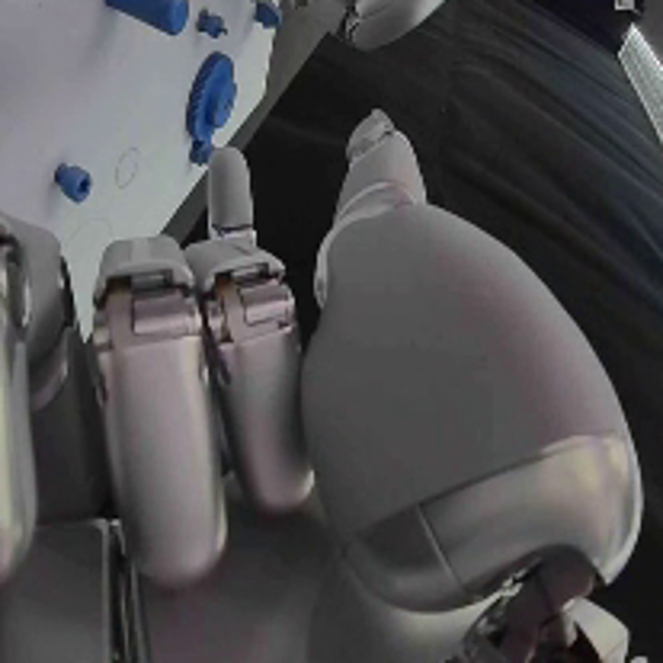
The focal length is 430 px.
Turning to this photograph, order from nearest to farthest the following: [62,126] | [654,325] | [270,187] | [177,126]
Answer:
1. [62,126]
2. [177,126]
3. [270,187]
4. [654,325]

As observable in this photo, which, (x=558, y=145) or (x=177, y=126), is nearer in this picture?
(x=177, y=126)

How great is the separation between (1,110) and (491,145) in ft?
4.317

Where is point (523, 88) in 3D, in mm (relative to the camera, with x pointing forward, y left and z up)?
(1520, -791, 761)

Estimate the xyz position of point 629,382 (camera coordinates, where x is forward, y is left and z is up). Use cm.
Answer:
(96.1, -74.8, -14.3)

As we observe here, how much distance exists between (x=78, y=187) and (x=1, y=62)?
0.189 feet

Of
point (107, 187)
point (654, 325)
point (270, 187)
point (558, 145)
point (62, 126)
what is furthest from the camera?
point (558, 145)

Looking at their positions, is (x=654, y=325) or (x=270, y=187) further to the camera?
(x=654, y=325)

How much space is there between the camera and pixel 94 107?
0.552 feet

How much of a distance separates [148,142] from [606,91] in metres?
2.594

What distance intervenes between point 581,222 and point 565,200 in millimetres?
78

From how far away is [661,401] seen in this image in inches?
38.02

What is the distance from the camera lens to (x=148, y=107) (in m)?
0.224

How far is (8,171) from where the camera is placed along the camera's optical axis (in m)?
0.131

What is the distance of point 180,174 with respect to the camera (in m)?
0.314

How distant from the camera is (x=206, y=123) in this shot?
0.294m

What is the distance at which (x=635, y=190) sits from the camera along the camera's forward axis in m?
1.464

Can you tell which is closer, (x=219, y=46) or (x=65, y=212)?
(x=65, y=212)

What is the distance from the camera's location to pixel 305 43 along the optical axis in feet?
1.691

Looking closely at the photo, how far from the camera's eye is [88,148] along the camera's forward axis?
0.581 ft

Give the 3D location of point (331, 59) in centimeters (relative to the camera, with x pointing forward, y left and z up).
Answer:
(114.5, 0.2, 62.9)

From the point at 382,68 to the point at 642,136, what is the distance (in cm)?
163.4

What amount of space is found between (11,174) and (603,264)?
1376 mm
